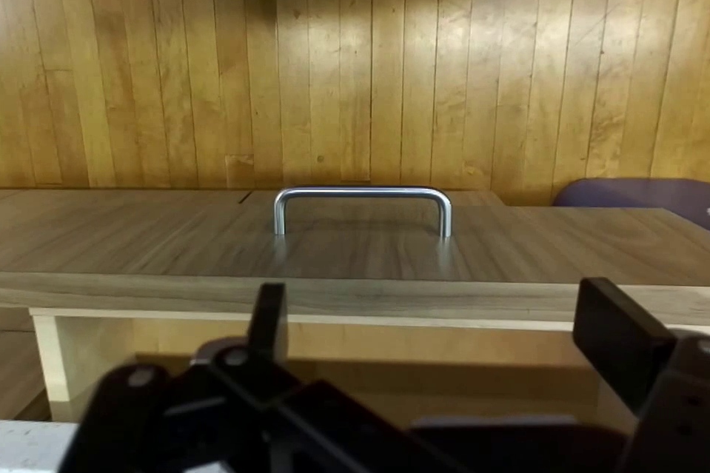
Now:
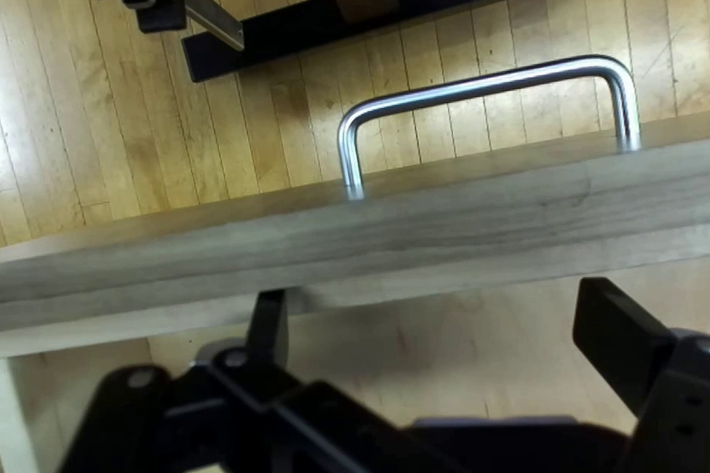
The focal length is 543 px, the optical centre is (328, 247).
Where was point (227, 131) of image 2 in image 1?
[196, 21]
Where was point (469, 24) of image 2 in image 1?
out of view
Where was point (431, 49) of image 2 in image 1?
out of view
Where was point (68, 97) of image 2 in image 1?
out of view
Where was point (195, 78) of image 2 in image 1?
out of view
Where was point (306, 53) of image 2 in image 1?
out of view
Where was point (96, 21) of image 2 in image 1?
out of view
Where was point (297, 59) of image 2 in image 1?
out of view
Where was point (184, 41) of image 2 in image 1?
out of view
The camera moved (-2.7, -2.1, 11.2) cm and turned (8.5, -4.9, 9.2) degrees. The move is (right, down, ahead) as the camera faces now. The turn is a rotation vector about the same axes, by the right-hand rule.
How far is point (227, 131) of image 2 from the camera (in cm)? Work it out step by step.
Match in image 1: (196, 21)
Lens distortion: small
With the camera's turn undone = (196, 21) rotated by (-8.5, 4.9, -9.2) degrees = (223, 132)
Disparity in x = 223 - 227 = -4 px, too small to triangulate
Depth ≈ 96.1 cm
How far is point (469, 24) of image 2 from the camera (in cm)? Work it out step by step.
Match in image 1: out of view, so can't triangulate
Depth ≈ 87.8 cm
